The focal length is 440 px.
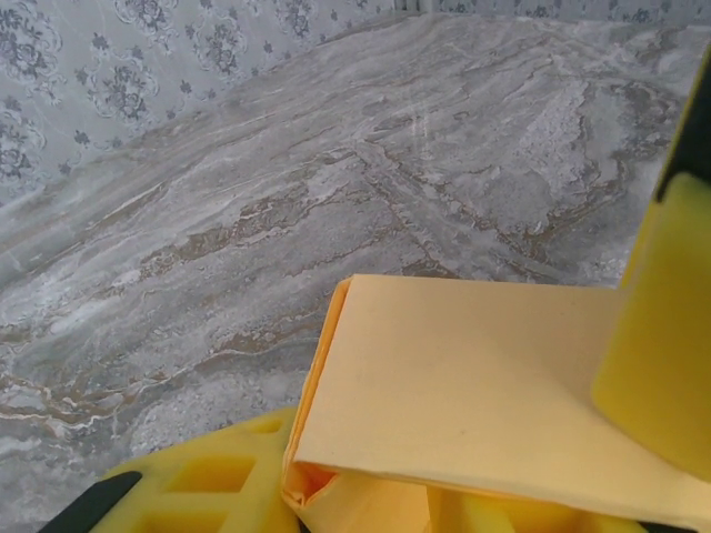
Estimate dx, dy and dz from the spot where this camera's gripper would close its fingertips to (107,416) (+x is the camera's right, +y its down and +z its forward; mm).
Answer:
(-116, 33, 102)

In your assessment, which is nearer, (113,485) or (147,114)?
(113,485)

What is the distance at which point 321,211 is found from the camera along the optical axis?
282 mm

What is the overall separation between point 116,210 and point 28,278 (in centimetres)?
7.4

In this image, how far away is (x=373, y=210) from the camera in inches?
10.79

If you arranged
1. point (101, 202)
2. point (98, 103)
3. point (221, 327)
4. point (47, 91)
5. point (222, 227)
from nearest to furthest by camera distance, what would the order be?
point (221, 327) → point (222, 227) → point (101, 202) → point (47, 91) → point (98, 103)

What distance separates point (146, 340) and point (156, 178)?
0.583ft

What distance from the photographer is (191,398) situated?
0.196 metres

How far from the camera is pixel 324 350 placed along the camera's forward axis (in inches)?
3.07

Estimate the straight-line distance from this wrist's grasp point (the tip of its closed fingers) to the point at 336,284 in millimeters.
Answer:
142

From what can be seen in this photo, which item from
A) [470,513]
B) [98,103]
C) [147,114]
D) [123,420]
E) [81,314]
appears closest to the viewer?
[470,513]

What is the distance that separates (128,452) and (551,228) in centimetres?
23.1

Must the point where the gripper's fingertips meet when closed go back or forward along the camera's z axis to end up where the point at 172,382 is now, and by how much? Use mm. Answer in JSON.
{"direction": "forward", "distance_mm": 110}

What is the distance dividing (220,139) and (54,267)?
170 mm

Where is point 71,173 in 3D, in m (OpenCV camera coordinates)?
(-0.259, -0.084, 0.386)

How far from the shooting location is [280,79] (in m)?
0.469

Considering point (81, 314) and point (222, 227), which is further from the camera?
point (222, 227)

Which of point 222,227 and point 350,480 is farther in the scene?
point 222,227

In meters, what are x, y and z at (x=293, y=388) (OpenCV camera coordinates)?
(-0.029, 0.053, 0.191)

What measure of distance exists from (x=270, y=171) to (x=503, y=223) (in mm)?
178

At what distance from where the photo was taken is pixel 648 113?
0.303 meters

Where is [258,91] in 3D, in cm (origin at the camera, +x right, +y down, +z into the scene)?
(-10.8, -18.4, 45.5)

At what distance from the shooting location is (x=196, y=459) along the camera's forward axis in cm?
6.8

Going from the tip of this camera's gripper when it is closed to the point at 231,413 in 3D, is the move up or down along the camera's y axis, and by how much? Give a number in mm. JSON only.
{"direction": "down", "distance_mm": 28}

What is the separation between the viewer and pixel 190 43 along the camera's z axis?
1.450 feet

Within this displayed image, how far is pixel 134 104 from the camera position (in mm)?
425

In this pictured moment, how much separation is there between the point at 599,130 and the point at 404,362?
296 mm
